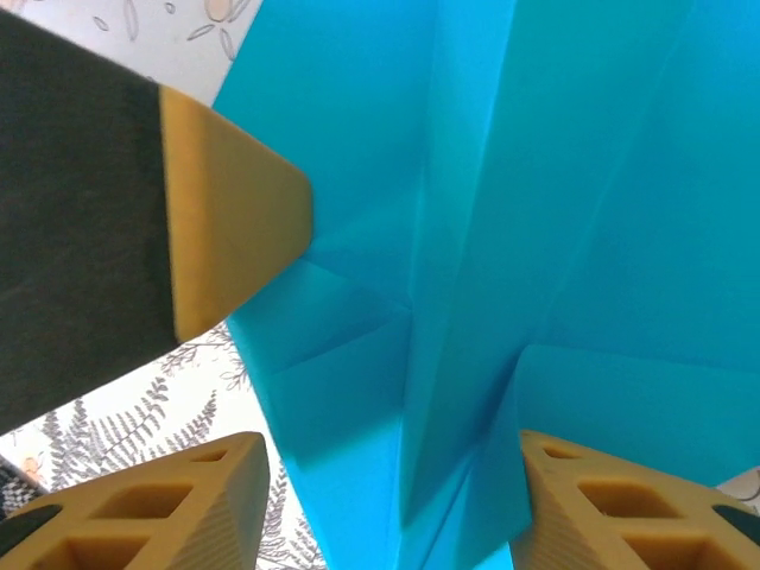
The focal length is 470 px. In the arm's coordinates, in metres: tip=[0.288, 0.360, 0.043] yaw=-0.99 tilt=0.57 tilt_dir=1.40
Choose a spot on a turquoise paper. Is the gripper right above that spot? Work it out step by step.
Turquoise paper: at (597, 220)
Spot straight below the gripper: (411, 428)
Error right in the image ≈ 0.037 m
Error up in the image ≈ 0.046 m
Image right, in the arm's axes = (cos(yaw), sin(yaw)) = (cos(-0.99), sin(-0.99)) = (0.549, -0.836)
Image up, in the arm's axes = (-sin(yaw), cos(yaw)) = (0.836, 0.549)
Move = error right × image right + error up × image up = 0.037 × (0.549, -0.836) + 0.046 × (0.836, 0.549) = (0.059, -0.006) m
Goal = tip + move = (0.288, 0.360) + (0.059, -0.006) = (0.347, 0.354) m
Distance to move = √(0.059² + (-0.006)²) = 0.059 m
Lined up (within 0.02 m)? 0.059 ≥ 0.02, so no
